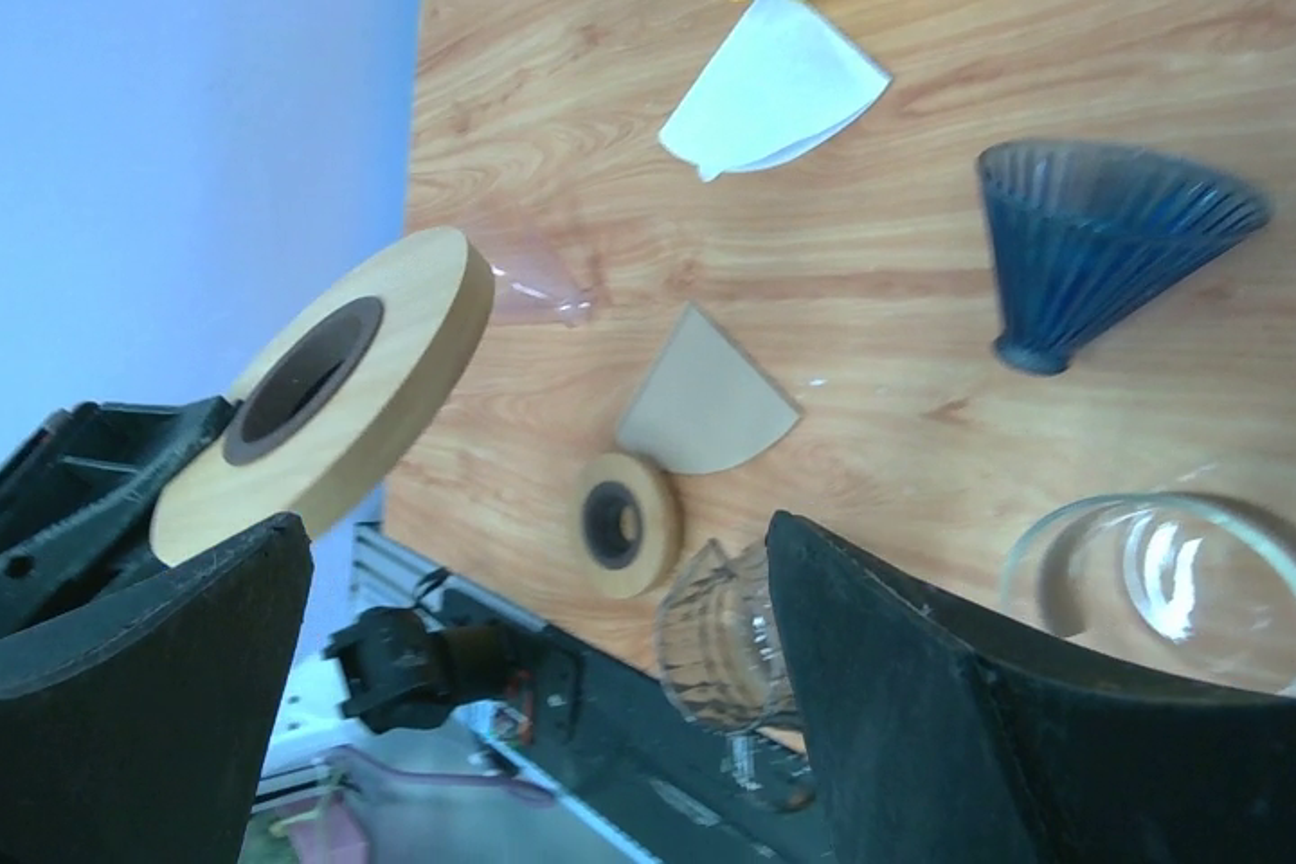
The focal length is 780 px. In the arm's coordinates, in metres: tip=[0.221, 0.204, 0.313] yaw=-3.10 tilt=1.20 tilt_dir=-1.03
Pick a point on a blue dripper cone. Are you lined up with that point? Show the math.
Blue dripper cone: at (1111, 216)
Spot straight below the gripper: (1069, 498)
Gap right in the image ~ 0.036 m
Gap up in the image ~ 0.105 m
Image right, in the arm's axes = (cos(yaw), sin(yaw)) = (cos(-3.10), sin(-3.10)) = (-0.999, -0.042)
Image up, in the arm's axes = (-sin(yaw), cos(yaw)) = (0.042, -0.999)
Move = gap right * image right + gap up * image up = 0.036 * (-0.999, -0.042) + 0.105 * (0.042, -0.999) = (-0.032, -0.106) m
Goal = tip + move = (0.221, 0.204) + (-0.032, -0.106) = (0.189, 0.098) m
Distance to move = sqrt((-0.032)**2 + (-0.106)**2) = 0.111 m
Lined up (within 0.02 m)? 0.111 >= 0.02, so no
